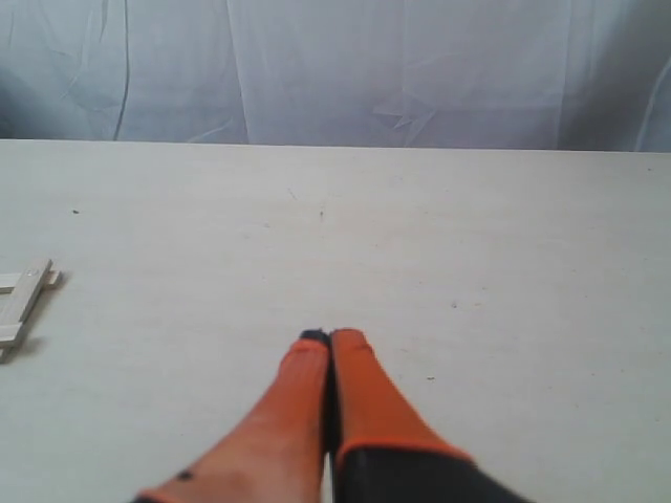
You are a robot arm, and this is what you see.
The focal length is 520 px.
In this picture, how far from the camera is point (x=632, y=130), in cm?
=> 72.8cm
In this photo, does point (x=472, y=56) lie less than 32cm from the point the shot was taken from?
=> nope
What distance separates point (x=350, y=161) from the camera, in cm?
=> 64.7cm
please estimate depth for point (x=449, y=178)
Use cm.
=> 60.0cm
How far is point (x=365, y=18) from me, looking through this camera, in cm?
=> 70.5cm
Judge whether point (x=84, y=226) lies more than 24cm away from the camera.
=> yep
